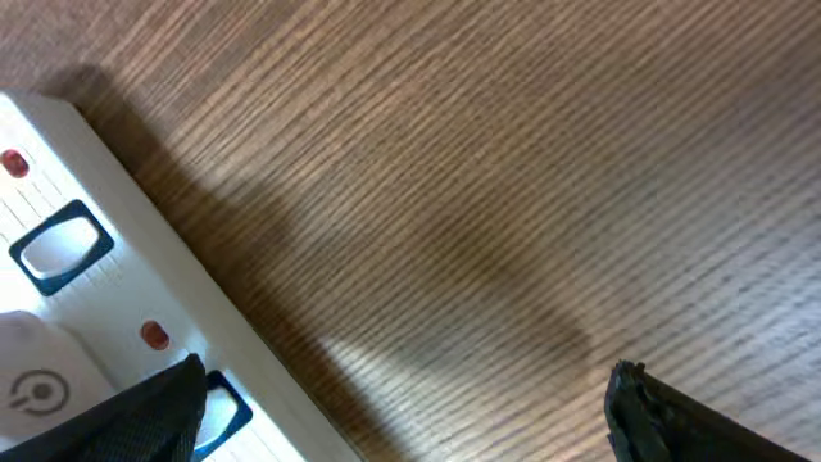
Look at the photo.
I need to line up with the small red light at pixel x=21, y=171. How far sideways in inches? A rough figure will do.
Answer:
Left: 4 in.
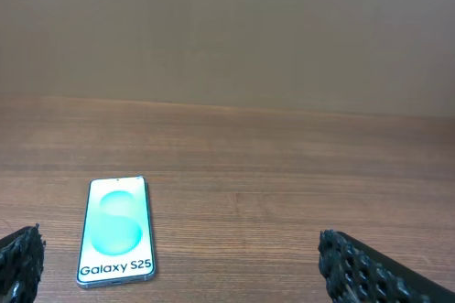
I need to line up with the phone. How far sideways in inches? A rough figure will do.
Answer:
Left: 3 in.
